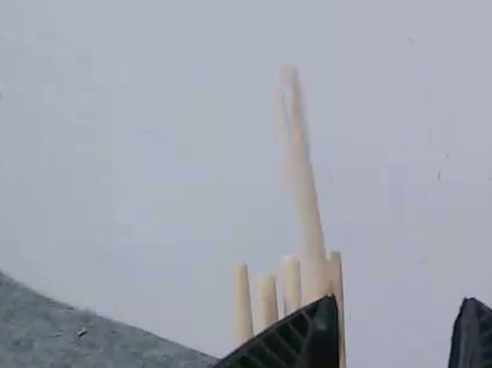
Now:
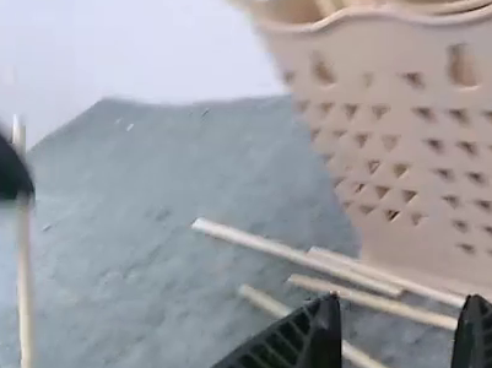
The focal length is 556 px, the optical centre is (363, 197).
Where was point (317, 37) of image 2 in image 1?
out of view
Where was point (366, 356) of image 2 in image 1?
out of view
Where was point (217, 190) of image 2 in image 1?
out of view
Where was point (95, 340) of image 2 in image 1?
out of view
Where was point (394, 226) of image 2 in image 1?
out of view
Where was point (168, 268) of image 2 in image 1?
out of view
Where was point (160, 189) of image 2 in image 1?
out of view
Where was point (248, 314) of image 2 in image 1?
out of view
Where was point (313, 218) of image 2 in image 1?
out of view
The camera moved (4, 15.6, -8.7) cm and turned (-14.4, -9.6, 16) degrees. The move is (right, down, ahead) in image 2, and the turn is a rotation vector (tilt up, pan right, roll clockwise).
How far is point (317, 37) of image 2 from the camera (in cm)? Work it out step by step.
Same point in image 1: out of view, so can't triangulate
Depth by eye ≈ 22.8 cm
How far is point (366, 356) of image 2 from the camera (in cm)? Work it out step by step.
Same point in image 1: out of view, so can't triangulate
Depth by eye ≈ 26.9 cm
